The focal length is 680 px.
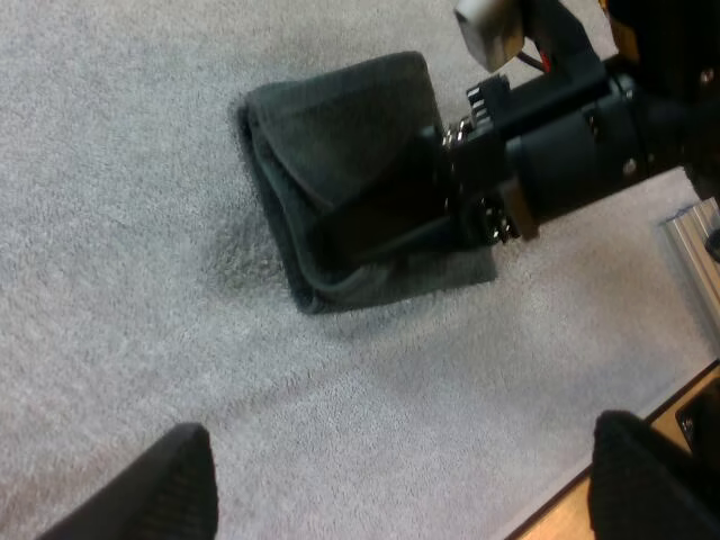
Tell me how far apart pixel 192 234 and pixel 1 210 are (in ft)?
0.30

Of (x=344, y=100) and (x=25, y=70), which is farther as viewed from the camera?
(x=344, y=100)

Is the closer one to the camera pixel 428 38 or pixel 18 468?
pixel 18 468

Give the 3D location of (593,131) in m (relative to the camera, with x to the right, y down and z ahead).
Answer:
(0.086, -0.060, 0.272)

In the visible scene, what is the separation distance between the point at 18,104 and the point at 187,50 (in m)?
0.10

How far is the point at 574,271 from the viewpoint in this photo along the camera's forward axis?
20.53 inches

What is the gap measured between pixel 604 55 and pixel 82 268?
502 millimetres

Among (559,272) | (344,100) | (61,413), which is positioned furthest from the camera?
(559,272)

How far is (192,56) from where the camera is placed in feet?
1.33

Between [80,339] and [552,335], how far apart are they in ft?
1.02

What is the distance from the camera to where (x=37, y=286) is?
324 mm

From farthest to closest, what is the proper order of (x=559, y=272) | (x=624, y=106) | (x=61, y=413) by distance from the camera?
(x=559, y=272) > (x=61, y=413) > (x=624, y=106)

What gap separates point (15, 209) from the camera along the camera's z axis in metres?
0.33

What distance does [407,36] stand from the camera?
506mm

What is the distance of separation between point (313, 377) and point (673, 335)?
0.33 meters

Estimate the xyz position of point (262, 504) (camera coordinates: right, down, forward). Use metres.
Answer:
(-0.057, 0.112, 0.347)

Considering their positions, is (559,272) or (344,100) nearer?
(344,100)

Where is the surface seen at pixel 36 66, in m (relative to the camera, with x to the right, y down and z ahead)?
(-0.175, -0.111, 0.356)

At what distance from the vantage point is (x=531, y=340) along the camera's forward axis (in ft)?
1.56

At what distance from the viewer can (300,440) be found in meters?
0.37

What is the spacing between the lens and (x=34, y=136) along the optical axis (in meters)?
0.34

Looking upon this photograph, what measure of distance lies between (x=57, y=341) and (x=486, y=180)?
209mm

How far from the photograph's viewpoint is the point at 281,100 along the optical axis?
0.40 metres
